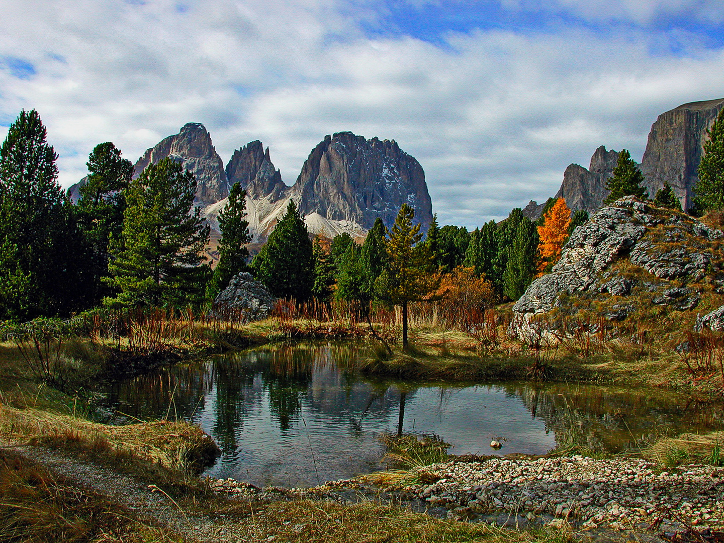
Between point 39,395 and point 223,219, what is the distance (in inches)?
1109

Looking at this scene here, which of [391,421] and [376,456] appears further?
[391,421]

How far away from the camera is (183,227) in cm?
2591

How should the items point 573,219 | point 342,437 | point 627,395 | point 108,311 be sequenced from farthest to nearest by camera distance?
1. point 573,219
2. point 108,311
3. point 627,395
4. point 342,437

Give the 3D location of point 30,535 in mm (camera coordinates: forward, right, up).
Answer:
(3734, -2496, -1988)

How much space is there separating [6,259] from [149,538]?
22568 mm

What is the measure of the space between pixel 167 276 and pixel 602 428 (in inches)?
881

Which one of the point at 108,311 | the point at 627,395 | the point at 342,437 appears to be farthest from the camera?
the point at 108,311

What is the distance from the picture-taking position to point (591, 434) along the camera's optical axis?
27.2 feet

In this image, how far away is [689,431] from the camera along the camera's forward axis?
833 centimetres

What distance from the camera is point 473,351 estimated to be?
16016 millimetres

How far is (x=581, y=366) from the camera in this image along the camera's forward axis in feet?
45.0

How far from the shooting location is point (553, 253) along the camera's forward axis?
39094 mm

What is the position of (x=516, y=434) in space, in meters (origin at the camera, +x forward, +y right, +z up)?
(8.52, 2.65, -2.80)

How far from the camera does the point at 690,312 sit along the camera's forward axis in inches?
621

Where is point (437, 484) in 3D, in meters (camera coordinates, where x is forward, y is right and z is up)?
(5.84, 0.89, -2.51)

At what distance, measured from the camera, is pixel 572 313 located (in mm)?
17828

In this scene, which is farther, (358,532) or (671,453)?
(671,453)

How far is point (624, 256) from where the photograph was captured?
63.0 feet

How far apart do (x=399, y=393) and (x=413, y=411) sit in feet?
5.76

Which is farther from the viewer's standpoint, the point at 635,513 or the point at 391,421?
the point at 391,421

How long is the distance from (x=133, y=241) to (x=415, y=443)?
69.8 feet

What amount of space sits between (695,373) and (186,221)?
23.4 meters
